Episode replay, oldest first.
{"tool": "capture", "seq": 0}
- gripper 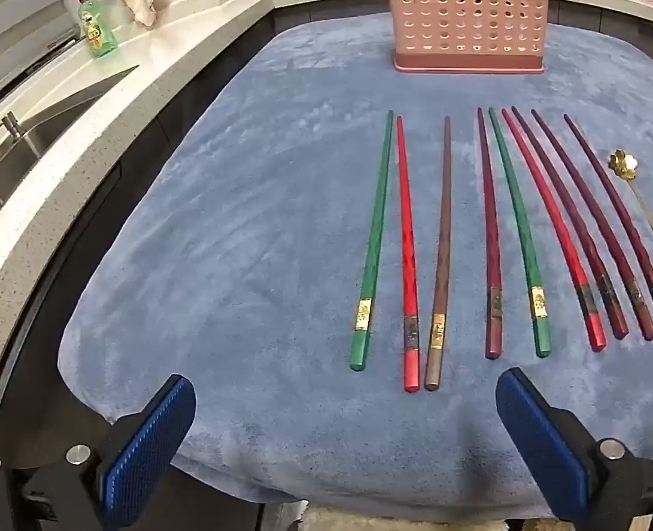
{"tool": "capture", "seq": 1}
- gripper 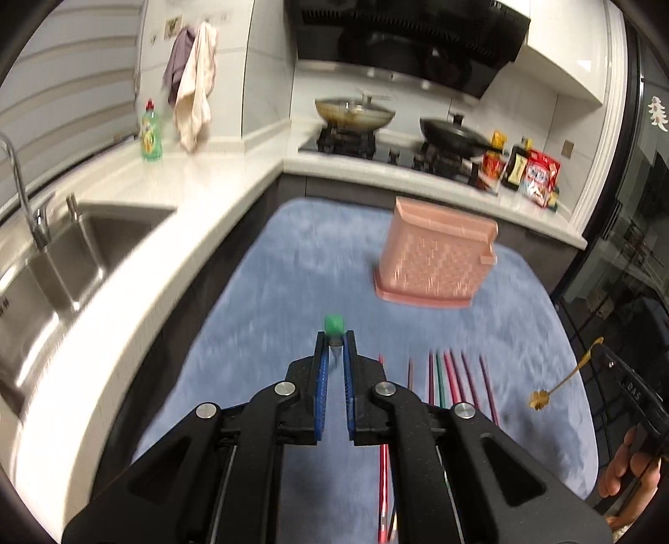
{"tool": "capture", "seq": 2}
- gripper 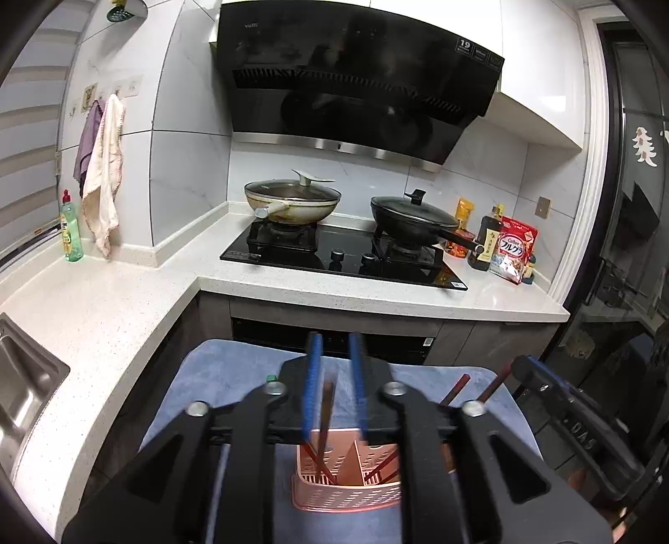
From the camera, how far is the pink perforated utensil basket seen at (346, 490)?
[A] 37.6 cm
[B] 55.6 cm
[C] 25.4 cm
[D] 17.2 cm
[D]
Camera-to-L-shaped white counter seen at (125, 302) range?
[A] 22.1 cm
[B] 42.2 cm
[B]
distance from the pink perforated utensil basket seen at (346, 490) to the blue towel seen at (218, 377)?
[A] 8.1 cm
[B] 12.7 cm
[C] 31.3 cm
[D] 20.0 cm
[C]
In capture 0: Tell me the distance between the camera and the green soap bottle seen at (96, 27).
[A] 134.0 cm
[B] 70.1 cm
[B]
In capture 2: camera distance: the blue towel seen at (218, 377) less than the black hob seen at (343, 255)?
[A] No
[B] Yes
[B]
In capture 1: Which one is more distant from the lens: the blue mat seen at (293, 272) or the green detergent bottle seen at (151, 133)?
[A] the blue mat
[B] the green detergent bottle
[B]
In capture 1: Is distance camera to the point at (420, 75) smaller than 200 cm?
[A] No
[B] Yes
[B]
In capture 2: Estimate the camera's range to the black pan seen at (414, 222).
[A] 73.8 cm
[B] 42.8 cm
[A]
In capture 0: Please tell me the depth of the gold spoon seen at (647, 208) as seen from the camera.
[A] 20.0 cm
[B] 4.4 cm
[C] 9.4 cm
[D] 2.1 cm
[A]
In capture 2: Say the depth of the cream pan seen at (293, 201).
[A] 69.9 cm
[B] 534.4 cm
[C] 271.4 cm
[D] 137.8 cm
[A]
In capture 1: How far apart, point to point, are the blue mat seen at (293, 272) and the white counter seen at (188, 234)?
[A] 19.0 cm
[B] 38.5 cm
[A]
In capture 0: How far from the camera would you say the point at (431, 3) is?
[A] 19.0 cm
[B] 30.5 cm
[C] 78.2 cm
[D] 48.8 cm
[B]
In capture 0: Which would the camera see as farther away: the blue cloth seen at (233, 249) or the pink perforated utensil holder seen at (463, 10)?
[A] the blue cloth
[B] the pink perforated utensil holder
[B]
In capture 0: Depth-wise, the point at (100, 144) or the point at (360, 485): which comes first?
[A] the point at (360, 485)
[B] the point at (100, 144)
[A]
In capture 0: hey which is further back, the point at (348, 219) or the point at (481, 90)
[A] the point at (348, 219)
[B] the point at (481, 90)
[B]
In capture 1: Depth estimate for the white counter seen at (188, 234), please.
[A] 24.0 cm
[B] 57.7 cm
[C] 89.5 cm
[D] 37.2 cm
[D]
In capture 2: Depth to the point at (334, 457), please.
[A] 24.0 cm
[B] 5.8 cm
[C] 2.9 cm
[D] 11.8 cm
[A]
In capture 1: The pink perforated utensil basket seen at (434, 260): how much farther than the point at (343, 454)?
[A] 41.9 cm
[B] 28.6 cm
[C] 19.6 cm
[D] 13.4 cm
[D]
